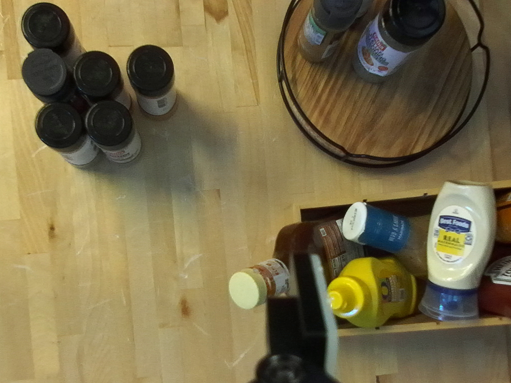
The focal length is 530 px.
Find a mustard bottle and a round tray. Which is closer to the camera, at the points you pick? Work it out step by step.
Mustard bottle: pixel (372, 295), depth ≈ 52.3 cm
Round tray: pixel (375, 124), depth ≈ 61.6 cm
Depths: 52.3 < 61.6
Closer: mustard bottle
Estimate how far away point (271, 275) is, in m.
0.471
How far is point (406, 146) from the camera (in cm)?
61.9
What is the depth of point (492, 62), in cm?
65.7
